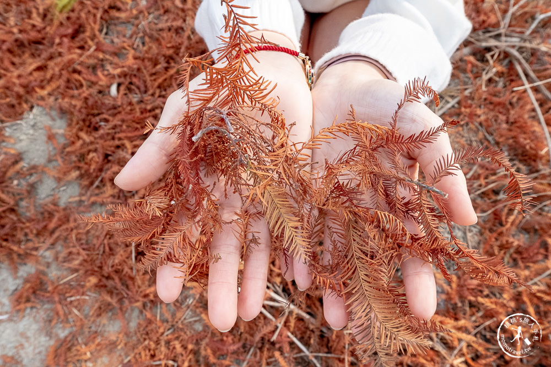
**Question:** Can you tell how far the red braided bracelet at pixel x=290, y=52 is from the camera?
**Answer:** around 28.0 cm

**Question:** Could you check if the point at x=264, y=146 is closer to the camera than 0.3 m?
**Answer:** yes

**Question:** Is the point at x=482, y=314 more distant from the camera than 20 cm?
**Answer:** yes

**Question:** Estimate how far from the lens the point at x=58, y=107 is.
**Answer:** around 36.8 cm

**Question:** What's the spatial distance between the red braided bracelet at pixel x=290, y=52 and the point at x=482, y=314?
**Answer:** around 24.8 cm

